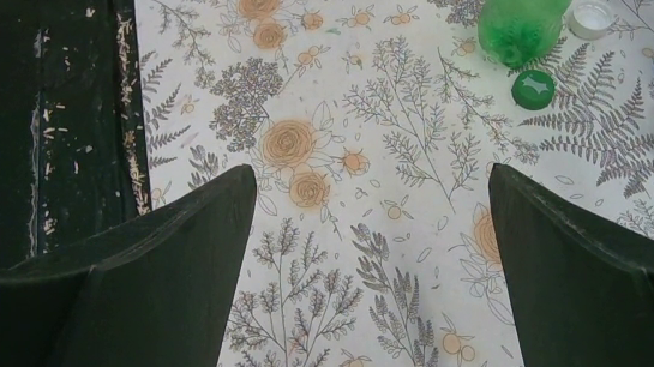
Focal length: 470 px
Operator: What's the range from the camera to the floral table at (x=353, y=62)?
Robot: That's 38.8 centimeters.
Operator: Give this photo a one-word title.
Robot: Botanical
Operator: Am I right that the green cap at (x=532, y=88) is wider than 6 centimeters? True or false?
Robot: false
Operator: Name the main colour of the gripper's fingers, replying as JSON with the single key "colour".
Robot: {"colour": "black"}
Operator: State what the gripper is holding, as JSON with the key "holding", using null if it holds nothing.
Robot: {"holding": null}
